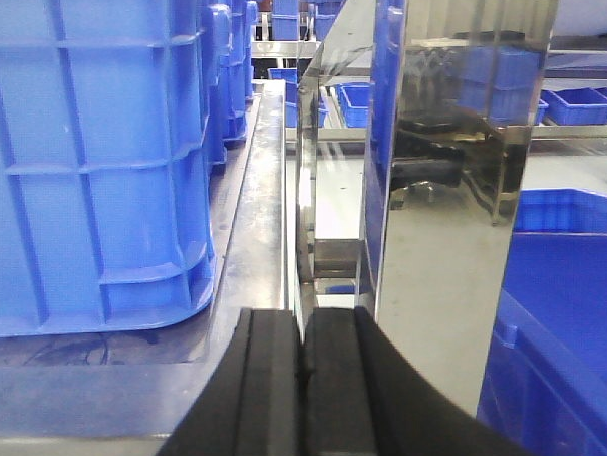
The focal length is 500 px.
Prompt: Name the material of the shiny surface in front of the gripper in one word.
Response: Metal

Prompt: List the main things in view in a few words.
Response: Blue plastic bins, metal posts and rails, dark gripper

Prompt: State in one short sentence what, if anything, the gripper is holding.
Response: The gripper does not appear to be holding anything.

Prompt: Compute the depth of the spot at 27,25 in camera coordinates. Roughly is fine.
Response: 18 cm

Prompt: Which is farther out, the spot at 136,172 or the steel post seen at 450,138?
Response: the spot at 136,172

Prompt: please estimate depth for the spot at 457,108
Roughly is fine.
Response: 17 cm

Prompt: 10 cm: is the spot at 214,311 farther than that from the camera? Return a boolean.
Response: true

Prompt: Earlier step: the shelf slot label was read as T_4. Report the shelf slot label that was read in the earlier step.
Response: The shelf slot label was T_4.

